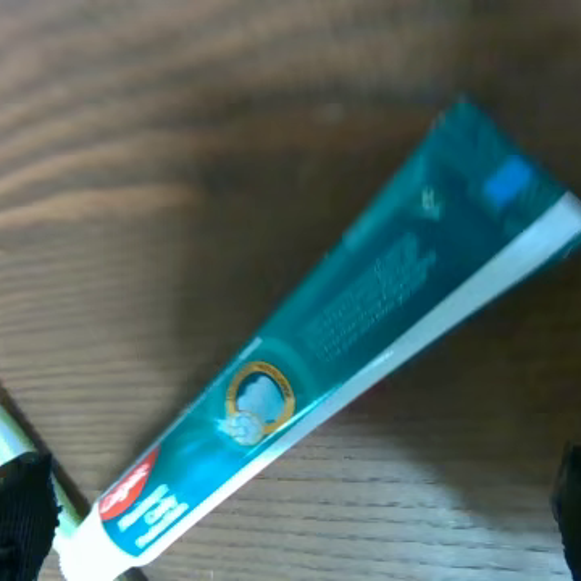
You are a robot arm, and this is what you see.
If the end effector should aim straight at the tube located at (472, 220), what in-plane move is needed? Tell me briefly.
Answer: Correction is 3.2 cm to the right and 4.3 cm up.
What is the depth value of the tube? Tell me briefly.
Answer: Roughly 9.3 cm.
